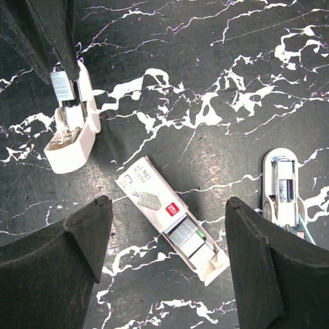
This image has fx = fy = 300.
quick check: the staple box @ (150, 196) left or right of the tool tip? left
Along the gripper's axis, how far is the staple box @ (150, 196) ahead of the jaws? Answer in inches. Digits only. 1.8
